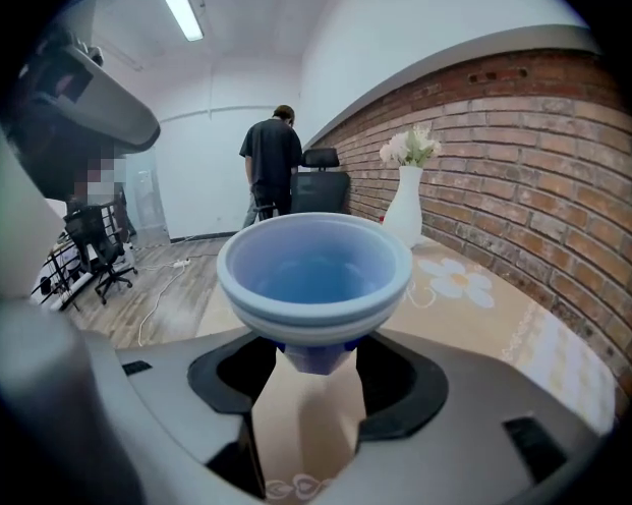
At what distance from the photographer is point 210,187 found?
210.4cm

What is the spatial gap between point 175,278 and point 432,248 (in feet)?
7.176

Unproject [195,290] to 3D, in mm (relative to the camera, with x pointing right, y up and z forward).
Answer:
(-1172, -377, 1260)

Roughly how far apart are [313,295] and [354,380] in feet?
0.306

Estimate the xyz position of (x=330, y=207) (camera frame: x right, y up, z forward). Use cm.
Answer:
(11.6, 37.0, 121.8)

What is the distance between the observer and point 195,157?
182.5cm

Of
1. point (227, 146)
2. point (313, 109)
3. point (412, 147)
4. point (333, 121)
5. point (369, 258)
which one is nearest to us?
point (369, 258)

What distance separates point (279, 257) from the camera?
10.2 centimetres

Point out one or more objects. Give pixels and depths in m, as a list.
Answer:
- container [316, 265]: 0.108 m

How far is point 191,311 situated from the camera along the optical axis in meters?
1.034

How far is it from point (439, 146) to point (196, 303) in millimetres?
1721

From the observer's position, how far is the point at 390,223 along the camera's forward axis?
366 mm

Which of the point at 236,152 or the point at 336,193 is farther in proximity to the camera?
the point at 236,152

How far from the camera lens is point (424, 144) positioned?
239mm

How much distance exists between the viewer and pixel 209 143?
5.903 ft

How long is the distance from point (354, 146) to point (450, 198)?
0.875m

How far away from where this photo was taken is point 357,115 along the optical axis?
36.00 inches
